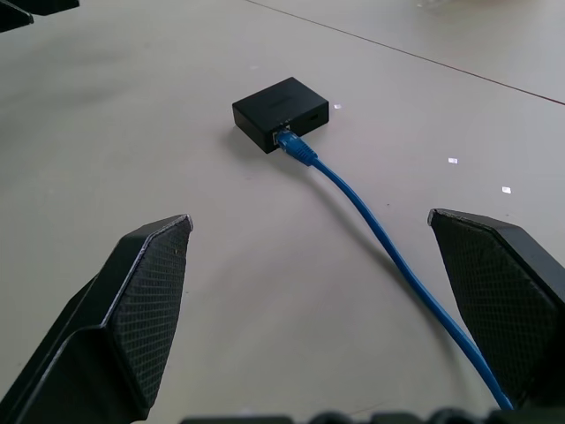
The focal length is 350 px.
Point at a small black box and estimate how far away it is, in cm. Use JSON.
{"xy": [287, 105], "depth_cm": 25.1}
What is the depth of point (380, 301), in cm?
16.5
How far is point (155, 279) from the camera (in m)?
0.074
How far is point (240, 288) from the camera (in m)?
0.178
